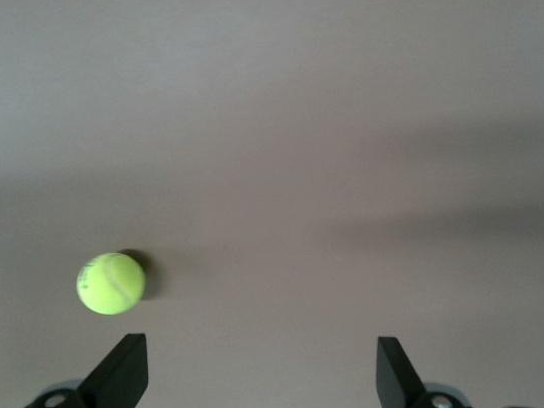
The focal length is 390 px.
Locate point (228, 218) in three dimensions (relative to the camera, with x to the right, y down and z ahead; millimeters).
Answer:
(-46, 15, 419)

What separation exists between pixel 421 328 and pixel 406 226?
12.0 centimetres

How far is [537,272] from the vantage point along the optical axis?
0.370 m

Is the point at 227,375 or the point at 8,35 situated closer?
the point at 8,35

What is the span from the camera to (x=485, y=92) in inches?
13.01

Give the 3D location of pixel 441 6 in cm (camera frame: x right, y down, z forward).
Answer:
(14.1, -16.5, 31.7)

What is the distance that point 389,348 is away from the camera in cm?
13.3

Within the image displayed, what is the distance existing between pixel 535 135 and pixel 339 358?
30.7cm

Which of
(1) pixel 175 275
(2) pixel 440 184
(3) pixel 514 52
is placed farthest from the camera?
(1) pixel 175 275

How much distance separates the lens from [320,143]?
0.374 meters

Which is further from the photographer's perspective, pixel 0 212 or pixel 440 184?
pixel 0 212

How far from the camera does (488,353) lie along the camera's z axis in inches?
16.06

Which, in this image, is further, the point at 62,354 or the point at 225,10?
the point at 62,354

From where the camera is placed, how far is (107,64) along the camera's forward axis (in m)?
0.392

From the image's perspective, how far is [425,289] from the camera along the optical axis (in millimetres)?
399

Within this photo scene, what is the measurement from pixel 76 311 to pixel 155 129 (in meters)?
0.264

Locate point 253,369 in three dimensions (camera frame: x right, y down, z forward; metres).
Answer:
(-0.022, 0.201, 0.477)

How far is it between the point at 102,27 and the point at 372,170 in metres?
0.293

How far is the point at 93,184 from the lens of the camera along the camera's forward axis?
0.439 metres

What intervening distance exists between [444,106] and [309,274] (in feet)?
0.702

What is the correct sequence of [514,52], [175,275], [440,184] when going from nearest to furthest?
1. [514,52]
2. [440,184]
3. [175,275]

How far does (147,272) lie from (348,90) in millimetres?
300

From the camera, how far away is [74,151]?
0.430 m
